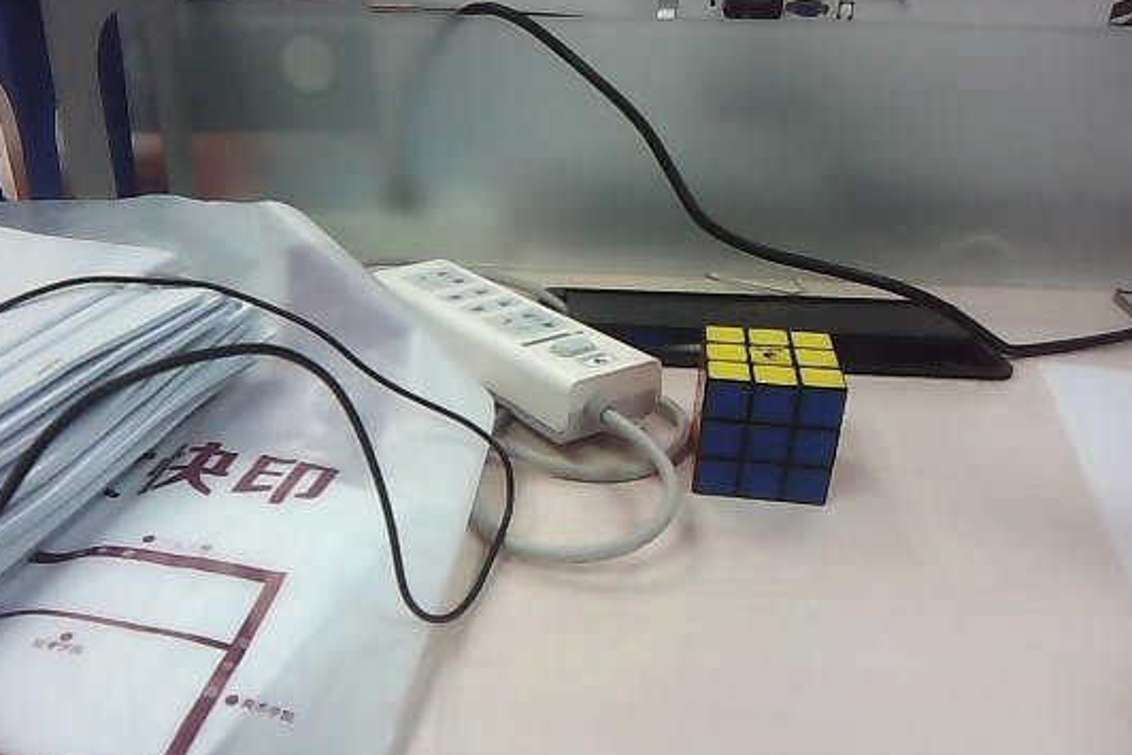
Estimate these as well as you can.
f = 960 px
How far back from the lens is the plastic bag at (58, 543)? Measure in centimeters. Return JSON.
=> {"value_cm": 34.1}
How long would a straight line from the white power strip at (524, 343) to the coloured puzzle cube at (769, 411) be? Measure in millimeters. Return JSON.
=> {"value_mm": 124}
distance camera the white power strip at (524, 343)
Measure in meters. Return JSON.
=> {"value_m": 0.468}
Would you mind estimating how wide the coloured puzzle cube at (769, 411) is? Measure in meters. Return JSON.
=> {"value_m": 0.057}
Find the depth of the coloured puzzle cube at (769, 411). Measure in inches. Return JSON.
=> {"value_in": 16.0}
